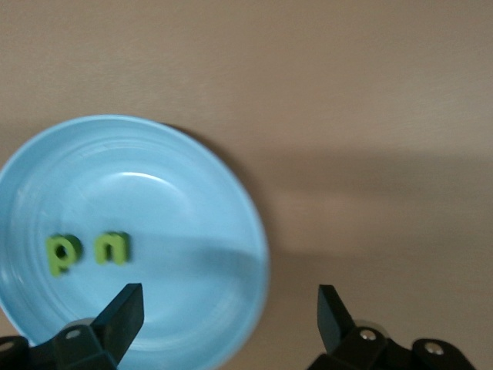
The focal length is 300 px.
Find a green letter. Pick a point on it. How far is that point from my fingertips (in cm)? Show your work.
Where the fingertips would meet: pixel (230, 301), depth ≈ 16.4 cm
Green letter: pixel (64, 248), depth ≈ 22.8 cm
Ahead = object depth − fingertip depth = 22.8 − 16.4 = 6.4 cm
Right of the fingertips ≈ -13.2 cm
Down from the fingertips ≈ -1.6 cm
Straight-line distance = √(ahead² + right² + down²) = √(6.4² + (-13.2)² + (-1.6)²) = 14.8 cm
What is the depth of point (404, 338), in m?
0.23
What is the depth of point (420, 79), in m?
0.20
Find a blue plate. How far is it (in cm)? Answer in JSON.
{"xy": [96, 175], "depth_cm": 21.6}
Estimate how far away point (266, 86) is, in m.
0.20
